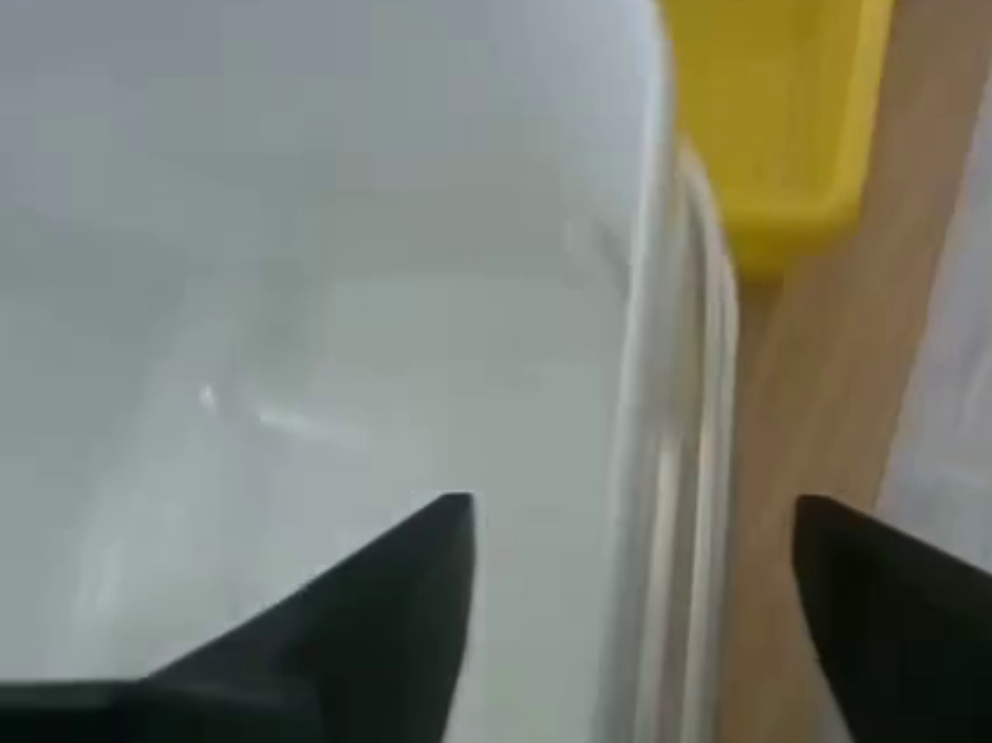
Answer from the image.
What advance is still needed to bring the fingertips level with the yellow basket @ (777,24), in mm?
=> 153
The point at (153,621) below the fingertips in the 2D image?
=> yes
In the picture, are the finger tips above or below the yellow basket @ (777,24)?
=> below
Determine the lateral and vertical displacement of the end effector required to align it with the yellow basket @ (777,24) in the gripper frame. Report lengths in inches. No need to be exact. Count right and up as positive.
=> (+2, +3)
